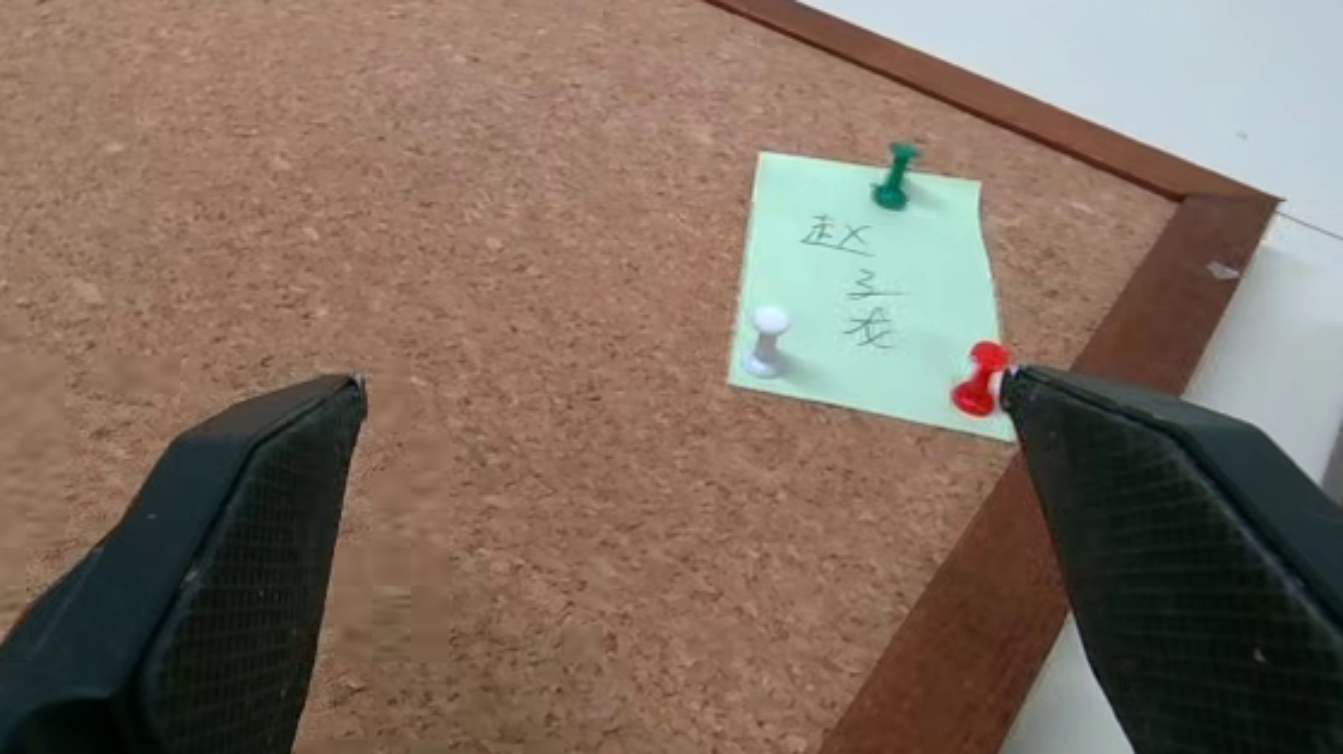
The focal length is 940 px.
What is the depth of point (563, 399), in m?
0.158
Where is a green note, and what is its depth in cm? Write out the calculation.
Position in the image: (866, 294)
Edges: (742, 276), (999, 311)
Span in pixels = √((999 − 742)² + (311 − 276)²) = 259 px
Real span ≈ 5.1 cm
Depth = focal length × real span ÷ span in pixels = 940 × 5.1 ÷ 259 = 18.5 cm
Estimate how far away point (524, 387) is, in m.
0.160
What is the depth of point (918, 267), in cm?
19.2
